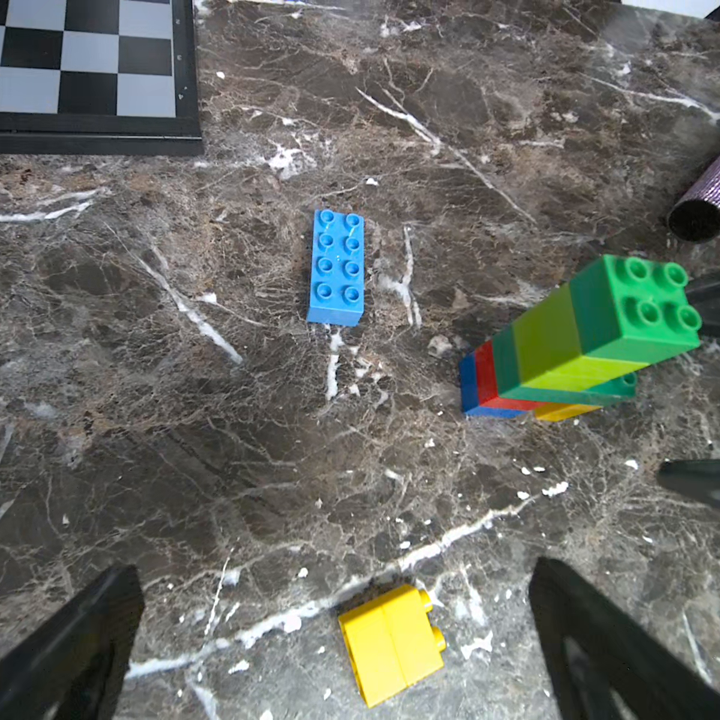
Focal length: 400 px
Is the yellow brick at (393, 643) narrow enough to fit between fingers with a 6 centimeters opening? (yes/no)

yes

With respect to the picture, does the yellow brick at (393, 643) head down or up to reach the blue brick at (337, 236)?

up

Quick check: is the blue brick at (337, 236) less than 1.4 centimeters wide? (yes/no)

no

